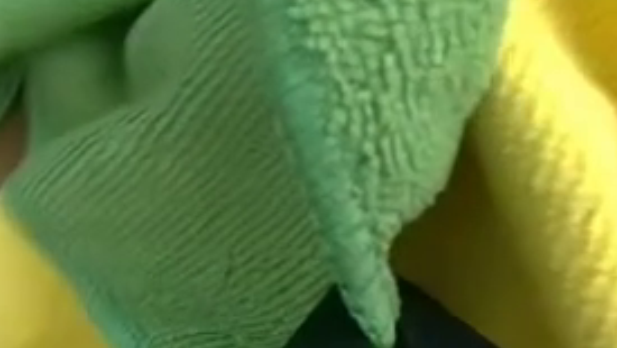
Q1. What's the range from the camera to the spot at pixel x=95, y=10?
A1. Approximately 6.2in.

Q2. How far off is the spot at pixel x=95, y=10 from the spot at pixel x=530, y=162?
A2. Just about 4.1in.

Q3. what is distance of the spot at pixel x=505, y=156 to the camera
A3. The camera is 3.8in from the spot at pixel x=505, y=156.

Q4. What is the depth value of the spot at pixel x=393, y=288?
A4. 3.5in or so.

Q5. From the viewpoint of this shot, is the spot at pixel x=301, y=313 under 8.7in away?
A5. yep

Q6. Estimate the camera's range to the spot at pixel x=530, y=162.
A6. Depth: 3.8in.

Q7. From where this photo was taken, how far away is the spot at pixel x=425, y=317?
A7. It's roughly 3.5in from the lens.

